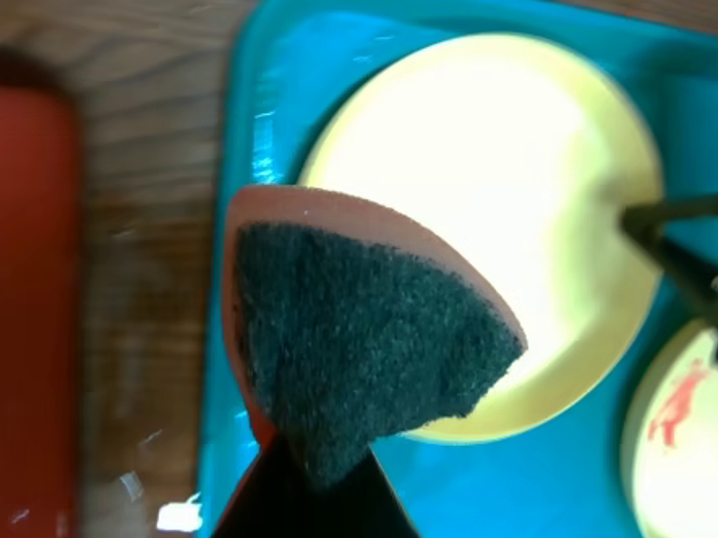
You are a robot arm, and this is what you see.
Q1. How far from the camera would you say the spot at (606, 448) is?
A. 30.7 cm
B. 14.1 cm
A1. A.

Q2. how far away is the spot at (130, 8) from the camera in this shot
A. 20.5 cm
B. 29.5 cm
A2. A.

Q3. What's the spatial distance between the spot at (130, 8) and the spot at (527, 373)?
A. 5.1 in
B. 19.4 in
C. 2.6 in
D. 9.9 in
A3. D.

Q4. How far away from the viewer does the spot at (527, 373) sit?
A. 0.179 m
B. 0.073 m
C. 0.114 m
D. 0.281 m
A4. D.

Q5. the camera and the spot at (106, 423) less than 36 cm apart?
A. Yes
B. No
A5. A.

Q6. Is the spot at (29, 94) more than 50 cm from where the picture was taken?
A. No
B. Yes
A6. A.

